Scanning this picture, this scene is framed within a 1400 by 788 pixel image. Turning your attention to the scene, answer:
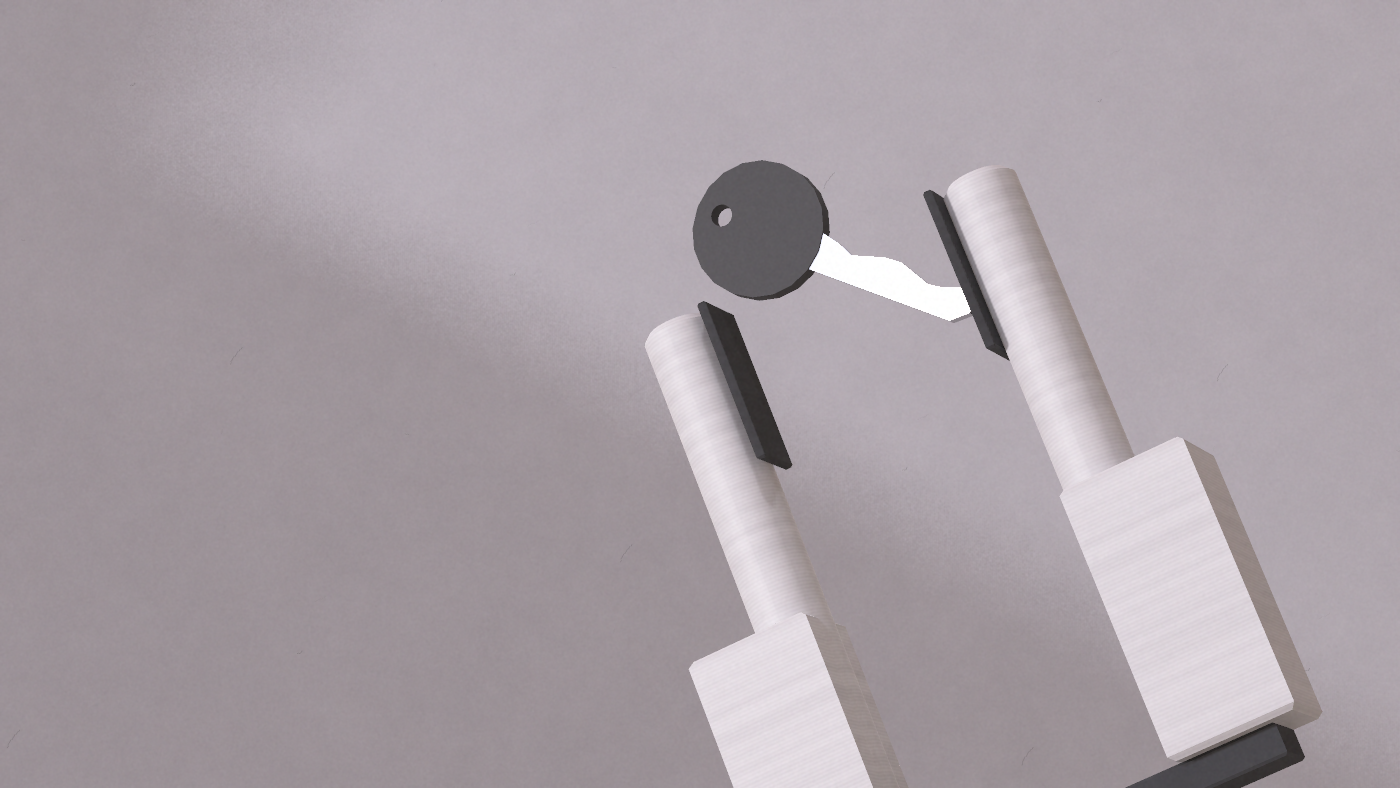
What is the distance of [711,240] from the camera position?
2.479ft

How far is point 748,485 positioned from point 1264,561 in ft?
3.460

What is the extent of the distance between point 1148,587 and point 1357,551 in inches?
42.61

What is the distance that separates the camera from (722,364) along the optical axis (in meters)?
0.745

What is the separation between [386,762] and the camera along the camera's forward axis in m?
1.743

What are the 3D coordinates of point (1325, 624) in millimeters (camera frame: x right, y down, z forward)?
(262, 97, 1761)

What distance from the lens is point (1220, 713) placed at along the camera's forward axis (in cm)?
70.0

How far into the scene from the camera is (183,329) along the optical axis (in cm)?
179.8

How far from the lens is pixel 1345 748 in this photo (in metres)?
1.745

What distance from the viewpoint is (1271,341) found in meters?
1.798

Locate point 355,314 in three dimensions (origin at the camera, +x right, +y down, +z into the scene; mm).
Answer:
(-148, -34, 1800)

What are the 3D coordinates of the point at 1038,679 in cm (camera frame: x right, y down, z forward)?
(14.1, 11.9, 175.4)

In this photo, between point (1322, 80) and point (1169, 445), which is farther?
point (1322, 80)

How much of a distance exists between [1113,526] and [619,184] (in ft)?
3.666

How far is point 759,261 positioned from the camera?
2.466ft

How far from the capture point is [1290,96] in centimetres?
183.1

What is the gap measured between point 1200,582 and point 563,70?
1.151 metres

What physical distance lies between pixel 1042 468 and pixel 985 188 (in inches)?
41.51

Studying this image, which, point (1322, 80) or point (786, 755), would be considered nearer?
point (786, 755)

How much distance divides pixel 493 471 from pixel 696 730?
0.141 meters
